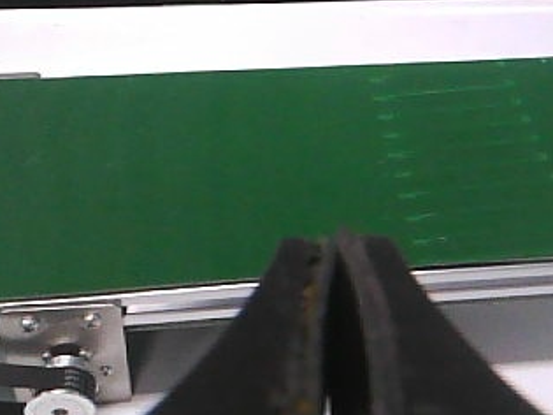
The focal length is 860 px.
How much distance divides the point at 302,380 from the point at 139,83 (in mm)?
402

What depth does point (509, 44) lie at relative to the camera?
604mm

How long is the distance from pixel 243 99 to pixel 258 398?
38.8cm

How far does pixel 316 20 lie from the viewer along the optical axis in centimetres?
62.9

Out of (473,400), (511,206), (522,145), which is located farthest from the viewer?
(522,145)

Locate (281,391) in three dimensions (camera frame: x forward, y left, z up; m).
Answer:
(0.078, -0.001, -0.016)

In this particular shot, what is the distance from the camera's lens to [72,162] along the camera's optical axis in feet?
1.394

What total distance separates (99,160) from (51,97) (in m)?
0.059

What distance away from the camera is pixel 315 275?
105mm

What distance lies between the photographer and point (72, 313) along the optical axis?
14.58 inches

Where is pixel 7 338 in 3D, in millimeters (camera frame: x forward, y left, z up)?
(375, 110, -53)

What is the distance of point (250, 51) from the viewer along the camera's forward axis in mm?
602

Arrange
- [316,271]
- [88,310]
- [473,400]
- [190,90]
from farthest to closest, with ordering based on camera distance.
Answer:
[190,90]
[88,310]
[316,271]
[473,400]

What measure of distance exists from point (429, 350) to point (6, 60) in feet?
1.829

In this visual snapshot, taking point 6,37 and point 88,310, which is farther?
point 6,37

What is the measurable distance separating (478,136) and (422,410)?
1.228 ft

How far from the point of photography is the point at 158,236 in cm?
39.1

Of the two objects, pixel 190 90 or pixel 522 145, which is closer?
pixel 522 145

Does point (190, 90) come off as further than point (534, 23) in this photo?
No

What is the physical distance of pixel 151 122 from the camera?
1.462ft

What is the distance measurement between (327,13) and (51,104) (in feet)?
0.834

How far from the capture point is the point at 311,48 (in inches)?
23.79

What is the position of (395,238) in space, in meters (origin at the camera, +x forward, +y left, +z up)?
(0.388, -0.053, -0.014)
